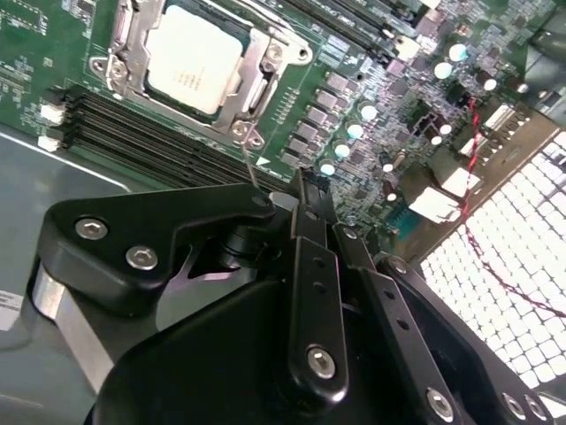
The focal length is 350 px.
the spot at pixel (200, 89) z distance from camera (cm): 18.4
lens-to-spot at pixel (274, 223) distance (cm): 11.7
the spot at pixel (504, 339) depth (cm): 14.5
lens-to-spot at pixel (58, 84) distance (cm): 19.4
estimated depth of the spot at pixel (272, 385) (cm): 6.4
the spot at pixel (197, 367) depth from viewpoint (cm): 6.1
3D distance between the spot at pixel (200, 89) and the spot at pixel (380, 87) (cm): 9.6
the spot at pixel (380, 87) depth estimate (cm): 18.6
